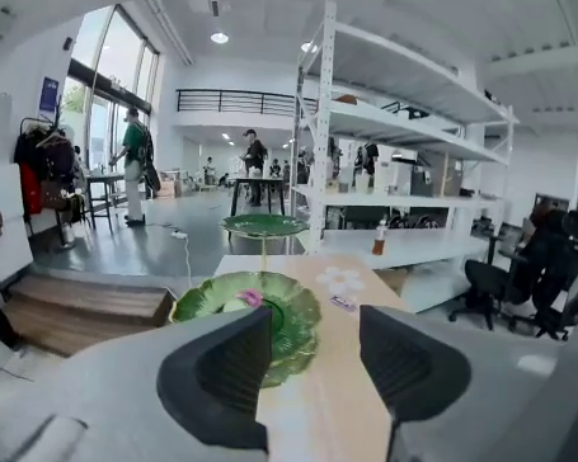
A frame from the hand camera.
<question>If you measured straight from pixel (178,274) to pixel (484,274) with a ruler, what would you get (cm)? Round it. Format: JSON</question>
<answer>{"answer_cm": 266}</answer>
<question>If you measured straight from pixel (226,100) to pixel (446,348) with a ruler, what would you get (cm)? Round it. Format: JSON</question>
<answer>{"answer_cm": 727}</answer>
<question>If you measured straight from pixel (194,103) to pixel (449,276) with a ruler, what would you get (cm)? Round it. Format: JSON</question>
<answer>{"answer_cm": 773}</answer>
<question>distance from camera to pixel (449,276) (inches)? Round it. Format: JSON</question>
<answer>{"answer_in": 64}</answer>
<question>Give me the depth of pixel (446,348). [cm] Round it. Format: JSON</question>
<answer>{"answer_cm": 4}</answer>
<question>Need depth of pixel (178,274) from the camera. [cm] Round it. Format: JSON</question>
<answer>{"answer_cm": 162}</answer>
